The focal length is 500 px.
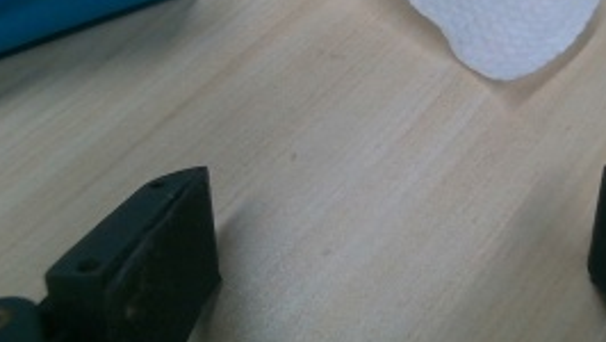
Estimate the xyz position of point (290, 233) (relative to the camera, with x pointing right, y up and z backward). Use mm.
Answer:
(-2, -13, -107)

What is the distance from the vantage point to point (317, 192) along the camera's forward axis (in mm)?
111

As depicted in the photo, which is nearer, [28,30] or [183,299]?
[183,299]

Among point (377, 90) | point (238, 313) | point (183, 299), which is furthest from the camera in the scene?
point (377, 90)

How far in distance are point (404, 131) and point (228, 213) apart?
45 mm

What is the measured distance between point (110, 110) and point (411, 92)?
0.075 m

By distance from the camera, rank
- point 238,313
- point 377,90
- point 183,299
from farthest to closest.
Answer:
point 377,90 → point 238,313 → point 183,299

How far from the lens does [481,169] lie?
11.0 centimetres

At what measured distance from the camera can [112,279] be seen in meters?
0.063

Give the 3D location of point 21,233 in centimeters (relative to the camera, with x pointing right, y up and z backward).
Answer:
(-6.0, -1.3, -11.4)

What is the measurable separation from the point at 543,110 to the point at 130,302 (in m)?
0.100

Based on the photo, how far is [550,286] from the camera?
0.315ft

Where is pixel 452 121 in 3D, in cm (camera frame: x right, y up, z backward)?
(3.6, 1.2, -11.7)

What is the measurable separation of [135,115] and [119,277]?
7.0 cm

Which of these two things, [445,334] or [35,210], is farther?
[35,210]

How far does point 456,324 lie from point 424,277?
0.011 meters

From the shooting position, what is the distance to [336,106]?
122mm

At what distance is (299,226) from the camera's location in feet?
0.354

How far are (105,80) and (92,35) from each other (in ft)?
0.056

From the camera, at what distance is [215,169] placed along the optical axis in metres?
0.117

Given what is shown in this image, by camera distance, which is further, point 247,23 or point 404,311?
point 247,23

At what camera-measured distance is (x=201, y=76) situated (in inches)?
5.12

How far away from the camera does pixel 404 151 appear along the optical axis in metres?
0.114
